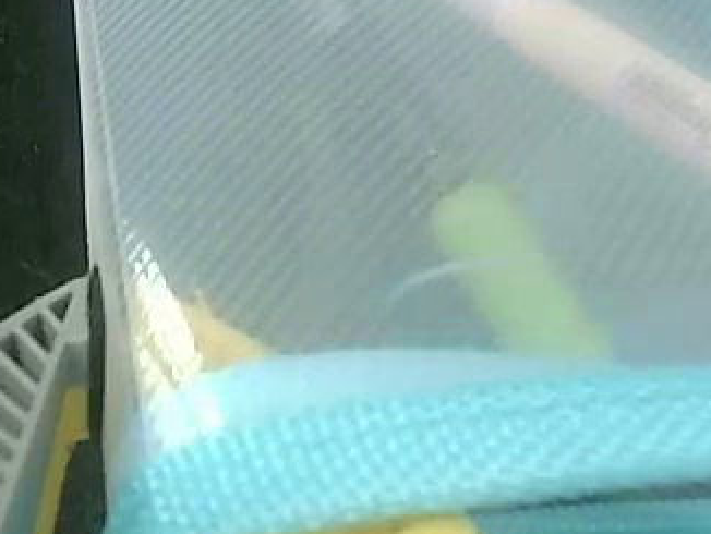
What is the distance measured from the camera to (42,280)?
219 millimetres

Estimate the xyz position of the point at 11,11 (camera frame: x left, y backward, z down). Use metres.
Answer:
(0.081, -0.222, -0.060)

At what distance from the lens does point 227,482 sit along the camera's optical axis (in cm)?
8.8

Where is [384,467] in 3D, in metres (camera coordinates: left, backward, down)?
(-0.002, -0.090, 0.017)

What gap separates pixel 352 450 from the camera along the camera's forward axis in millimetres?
90

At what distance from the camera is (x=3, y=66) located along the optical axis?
8.70 inches

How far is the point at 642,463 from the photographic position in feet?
0.325

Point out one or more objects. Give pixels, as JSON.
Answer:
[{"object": "long white-pink pen", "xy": [579, 53]}]

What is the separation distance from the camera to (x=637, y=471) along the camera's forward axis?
0.325 ft

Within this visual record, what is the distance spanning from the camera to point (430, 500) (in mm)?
89

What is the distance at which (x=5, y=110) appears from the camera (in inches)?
8.67
